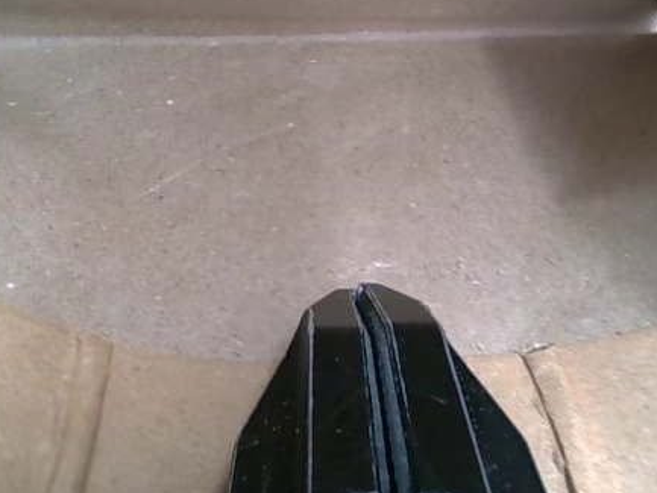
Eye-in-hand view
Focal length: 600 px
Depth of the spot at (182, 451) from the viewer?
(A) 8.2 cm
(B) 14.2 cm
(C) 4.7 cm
(A)

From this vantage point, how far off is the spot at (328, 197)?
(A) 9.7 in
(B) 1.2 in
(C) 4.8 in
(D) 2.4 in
(C)

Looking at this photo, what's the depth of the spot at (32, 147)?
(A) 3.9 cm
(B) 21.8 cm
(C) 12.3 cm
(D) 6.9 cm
(C)

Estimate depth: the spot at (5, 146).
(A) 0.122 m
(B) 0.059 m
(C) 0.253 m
(A)

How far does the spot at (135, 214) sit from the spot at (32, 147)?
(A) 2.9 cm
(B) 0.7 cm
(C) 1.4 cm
(A)

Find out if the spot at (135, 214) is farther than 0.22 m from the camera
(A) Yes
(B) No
(B)

